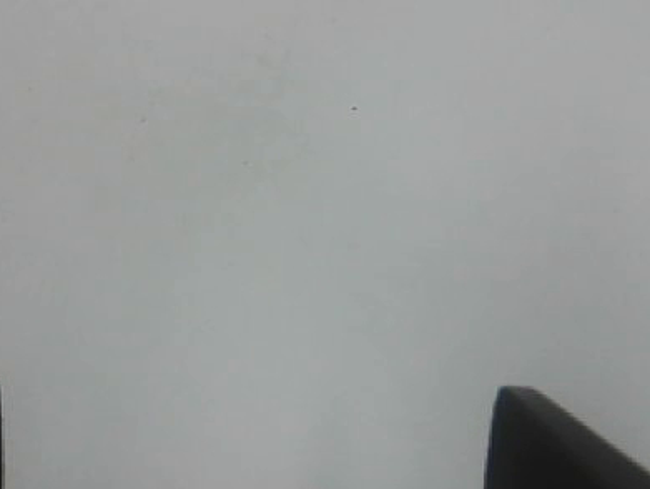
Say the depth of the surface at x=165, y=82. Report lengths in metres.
0.407 metres
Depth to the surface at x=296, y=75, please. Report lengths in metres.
0.421 metres
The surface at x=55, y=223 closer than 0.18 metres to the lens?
No
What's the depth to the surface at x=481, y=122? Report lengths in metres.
0.427 metres
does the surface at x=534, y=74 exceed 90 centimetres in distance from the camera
No
